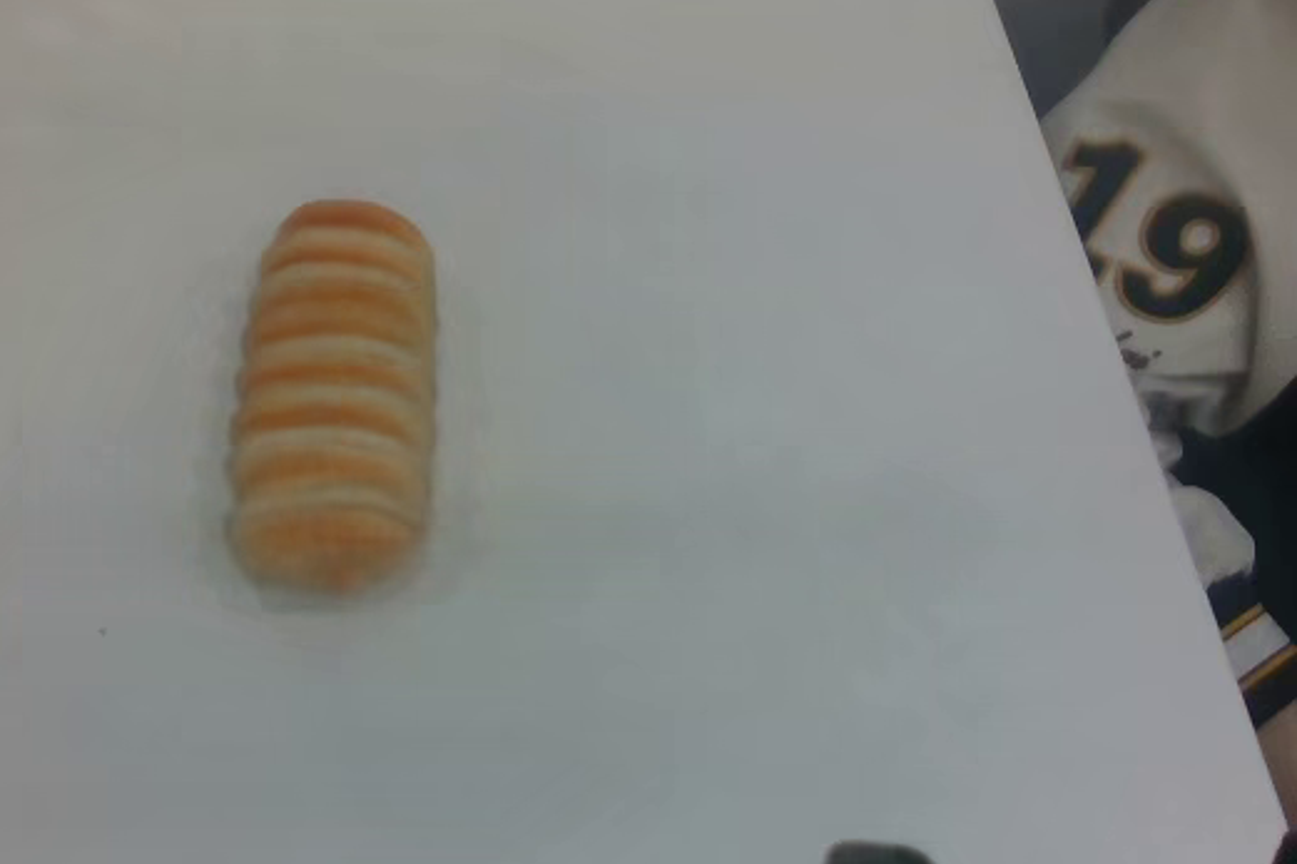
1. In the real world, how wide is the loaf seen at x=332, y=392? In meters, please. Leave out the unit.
0.063
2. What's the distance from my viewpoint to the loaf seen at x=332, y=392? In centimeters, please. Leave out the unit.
46.6
